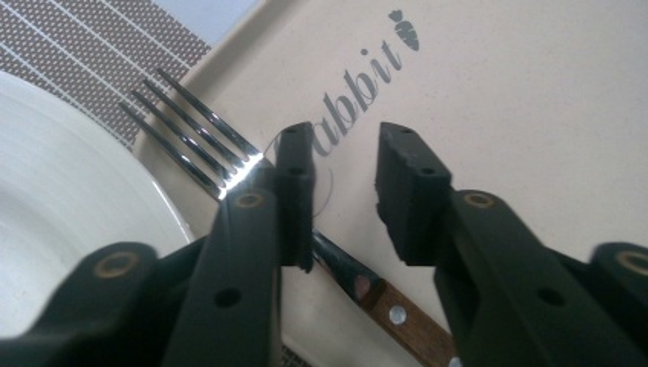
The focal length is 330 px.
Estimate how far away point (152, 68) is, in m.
0.132
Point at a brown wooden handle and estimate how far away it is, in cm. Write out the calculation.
Pixel: (419, 334)
Endpoints: (398, 340), (424, 312)
Size in pixels = sqrt((424 - 398)^2 + (340 - 312)^2) = 38 px
Physical size: about 1.3 cm
Depth = focal length * physical size / size in pixels = 330 * 1.3 / 38 = 11.3 cm
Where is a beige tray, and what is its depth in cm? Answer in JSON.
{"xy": [518, 87], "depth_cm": 14.2}
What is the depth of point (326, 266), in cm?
12.1
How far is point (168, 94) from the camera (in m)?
0.127
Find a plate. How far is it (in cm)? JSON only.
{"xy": [84, 201], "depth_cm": 9.3}
